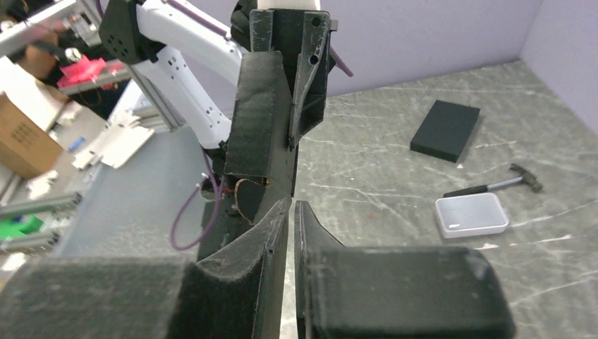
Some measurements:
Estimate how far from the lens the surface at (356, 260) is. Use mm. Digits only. 33
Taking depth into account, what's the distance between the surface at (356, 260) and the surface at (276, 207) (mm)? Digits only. 98
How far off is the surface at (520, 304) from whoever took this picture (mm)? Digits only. 447
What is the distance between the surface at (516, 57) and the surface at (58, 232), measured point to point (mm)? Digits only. 1283
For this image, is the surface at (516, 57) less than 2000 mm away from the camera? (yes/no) yes
